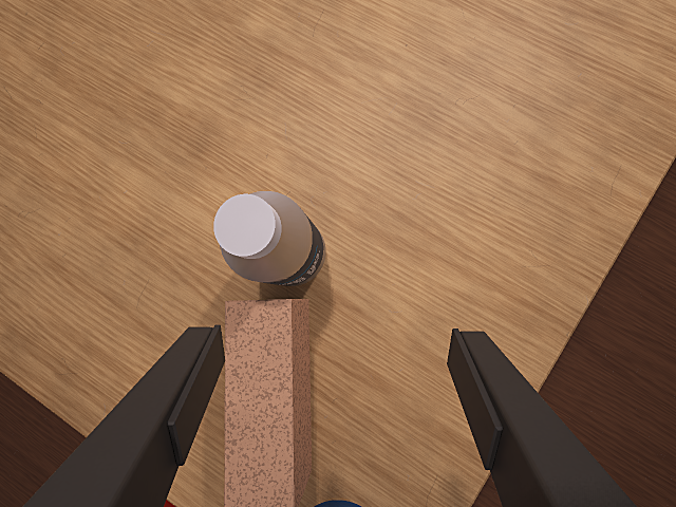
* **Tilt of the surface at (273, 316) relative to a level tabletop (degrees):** 0
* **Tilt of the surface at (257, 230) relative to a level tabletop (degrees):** 0
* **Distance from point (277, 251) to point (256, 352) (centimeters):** 6.5
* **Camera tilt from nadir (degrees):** 8
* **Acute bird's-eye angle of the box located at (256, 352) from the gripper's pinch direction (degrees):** 88
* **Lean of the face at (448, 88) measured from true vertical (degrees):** 90
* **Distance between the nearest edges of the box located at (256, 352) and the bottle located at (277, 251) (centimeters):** 1.0
